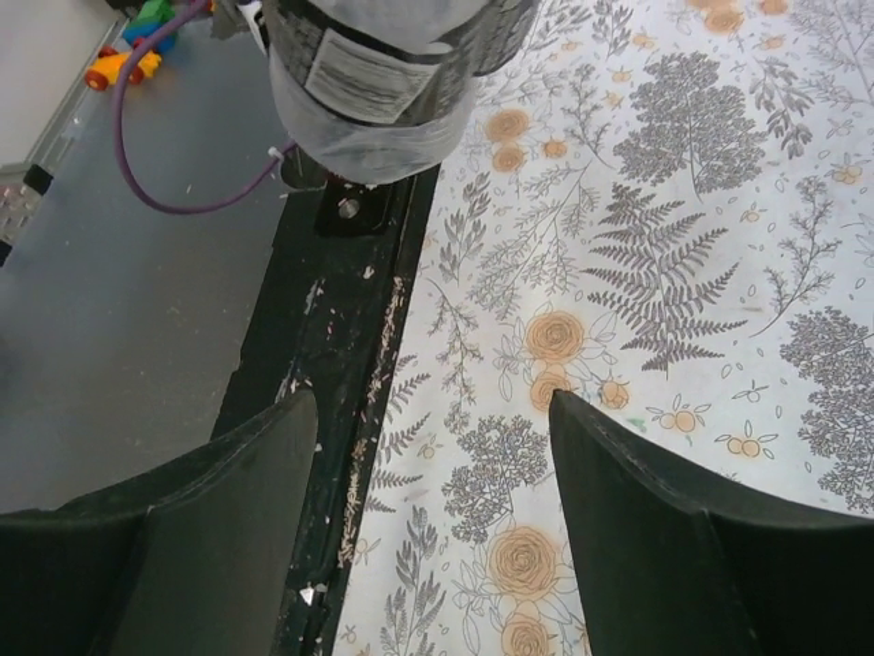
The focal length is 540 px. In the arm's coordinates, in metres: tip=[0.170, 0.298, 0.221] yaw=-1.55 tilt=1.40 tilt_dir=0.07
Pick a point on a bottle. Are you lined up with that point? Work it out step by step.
Bottle: at (372, 75)
Going straight down, the gripper lands at: (530, 530)
Error right in the picture ≈ 0.006 m, after correcting for the viewing angle (in raw pixels, the point is left of the landing spot)
Error up in the picture ≈ 0.048 m
Picture right, in the arm's axes = (cos(yaw), sin(yaw)) = (cos(-1.55), sin(-1.55)) = (0.021, -1.000)
Picture up, in the arm's axes = (-sin(yaw), cos(yaw)) = (1.000, 0.021)
Move = error right × picture right + error up × picture up = 0.006 × (0.021, -1.000) + 0.048 × (1.000, 0.021) = (0.048, -0.005) m
Goal = tip + move = (0.170, 0.298) + (0.048, -0.005) = (0.218, 0.293) m
Length of the move = √(0.048² + (-0.005)²) = 0.048 m
Lined up (within 0.02 m)? 0.048 ≥ 0.02, so no
